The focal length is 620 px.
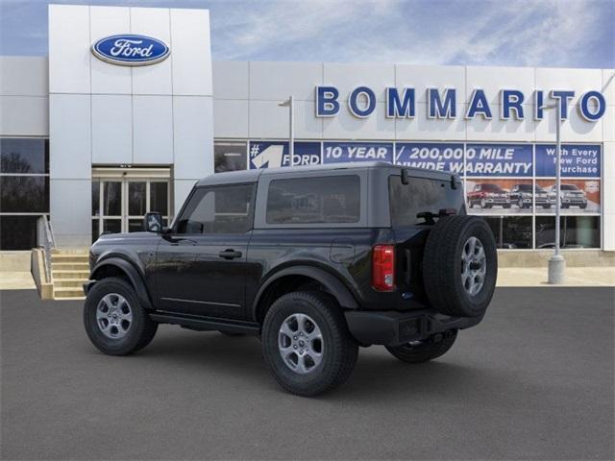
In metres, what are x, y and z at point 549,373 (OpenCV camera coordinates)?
(2.44, 1.44, 6.27)

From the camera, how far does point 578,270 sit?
19562mm

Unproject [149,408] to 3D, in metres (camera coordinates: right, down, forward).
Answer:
(-1.27, 1.43, 4.97)

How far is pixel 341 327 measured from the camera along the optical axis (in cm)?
519

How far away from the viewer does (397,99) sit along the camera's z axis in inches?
767

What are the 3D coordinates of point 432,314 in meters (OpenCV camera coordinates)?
(1.08, 0.72, 5.35)

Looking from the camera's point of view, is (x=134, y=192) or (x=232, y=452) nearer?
(x=232, y=452)

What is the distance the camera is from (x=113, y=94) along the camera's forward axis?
57.8 ft

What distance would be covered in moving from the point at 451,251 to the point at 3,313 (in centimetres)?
842

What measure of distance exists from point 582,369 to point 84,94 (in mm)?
15350

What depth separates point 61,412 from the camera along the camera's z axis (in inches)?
192

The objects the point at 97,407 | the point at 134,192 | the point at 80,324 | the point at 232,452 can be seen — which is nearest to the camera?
the point at 232,452

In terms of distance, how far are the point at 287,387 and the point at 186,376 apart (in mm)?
1241

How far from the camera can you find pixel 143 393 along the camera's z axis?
17.9 ft

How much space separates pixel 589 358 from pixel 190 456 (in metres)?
4.96

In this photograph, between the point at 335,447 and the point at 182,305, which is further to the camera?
the point at 182,305

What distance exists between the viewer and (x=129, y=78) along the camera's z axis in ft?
58.0

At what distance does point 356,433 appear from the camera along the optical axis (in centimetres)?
440

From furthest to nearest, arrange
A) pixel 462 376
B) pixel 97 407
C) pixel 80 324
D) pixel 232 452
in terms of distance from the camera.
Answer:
pixel 80 324, pixel 462 376, pixel 97 407, pixel 232 452

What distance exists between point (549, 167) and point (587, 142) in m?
1.54

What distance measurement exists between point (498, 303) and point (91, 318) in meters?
7.74

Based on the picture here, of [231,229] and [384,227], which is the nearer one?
[384,227]

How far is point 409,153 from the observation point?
1986 cm
